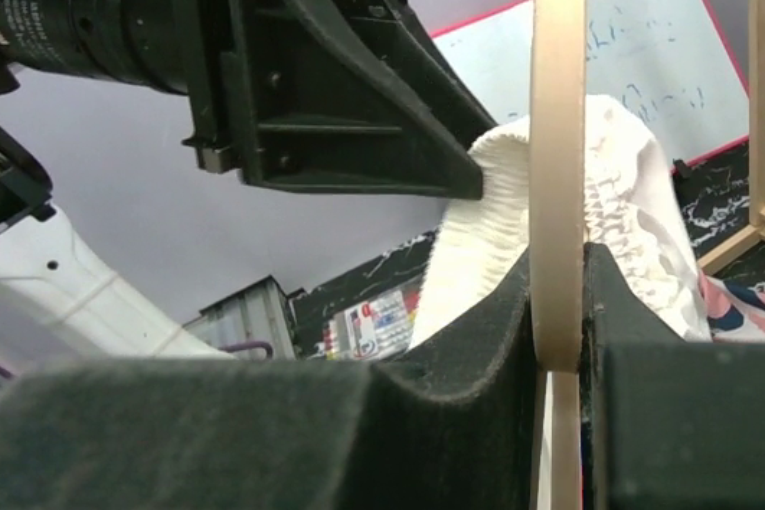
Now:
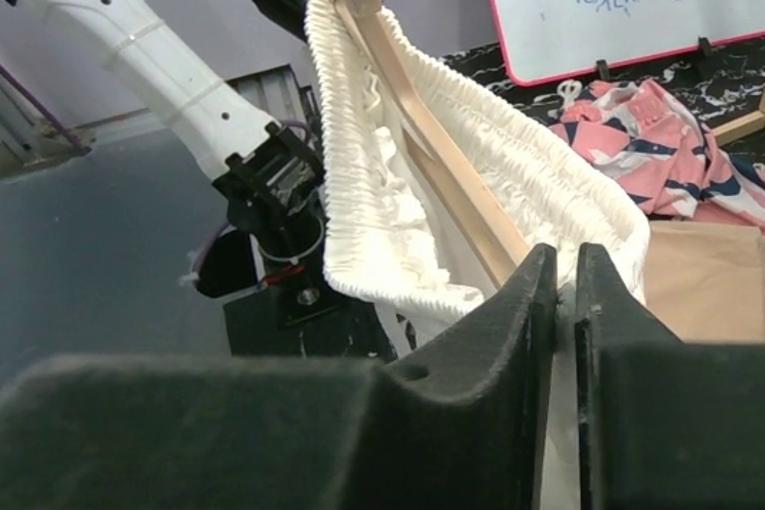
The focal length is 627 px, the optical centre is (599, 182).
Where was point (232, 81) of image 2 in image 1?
[214, 302]
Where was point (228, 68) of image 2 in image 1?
[207, 290]
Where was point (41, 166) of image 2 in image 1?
hidden
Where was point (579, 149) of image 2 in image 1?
hidden
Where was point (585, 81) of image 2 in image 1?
hidden
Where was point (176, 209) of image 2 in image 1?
hidden
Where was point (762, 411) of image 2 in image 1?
on the gripper
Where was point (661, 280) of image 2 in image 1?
hidden
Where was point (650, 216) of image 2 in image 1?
hidden
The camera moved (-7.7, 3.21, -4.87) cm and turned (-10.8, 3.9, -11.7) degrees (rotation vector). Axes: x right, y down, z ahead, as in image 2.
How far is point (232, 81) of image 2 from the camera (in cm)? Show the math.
Same point in image 1: (214, 302)
Lens distortion: small
Corrected for the turn = (214, 302) rotated by (10.8, -3.9, 11.7) degrees = (150, 98)
Shift in x = 150 - 232 = -82 px
Pixels from centre = 150 - 599 = -449 px
Depth = (focal length · move right - pixels from centre · move ahead) / shift = (627 · (-7.7) - (-449) · (-4.87)) / (-82) = (-4827.9 - 2186.63) / (-82) = -7014.53 / (-82) = 85.5 cm
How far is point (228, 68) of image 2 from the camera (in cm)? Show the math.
Same point in image 1: (207, 290)
Lens distortion: small
Corrected for the turn = (207, 290) rotated by (10.8, -3.9, 11.7) degrees = (144, 84)
Shift in x = 144 - 228 = -84 px
Pixels from centre = 144 - 599 = -455 px
Depth = (focal length · move right - pixels from centre · move ahead) / shift = (627 · (-7.7) - (-455) · (-4.87)) / (-84) = (-4827.9 - 2215.85) / (-84) = -7043.75 / (-84) = 83.9 cm
